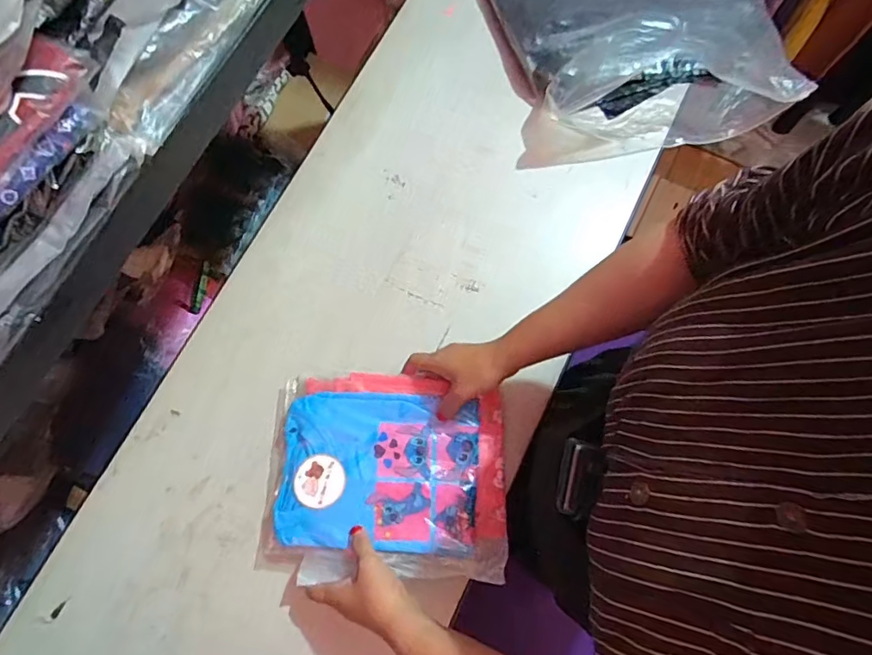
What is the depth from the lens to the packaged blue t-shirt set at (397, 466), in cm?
60.4
